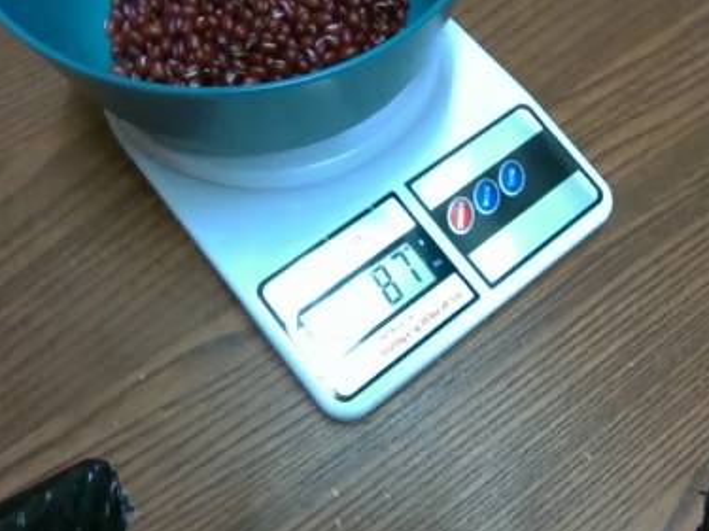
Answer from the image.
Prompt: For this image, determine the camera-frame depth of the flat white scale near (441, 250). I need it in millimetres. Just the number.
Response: 243

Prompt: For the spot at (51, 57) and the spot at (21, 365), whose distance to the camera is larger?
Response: spot at (21, 365)

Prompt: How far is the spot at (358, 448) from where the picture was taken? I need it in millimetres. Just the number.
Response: 233

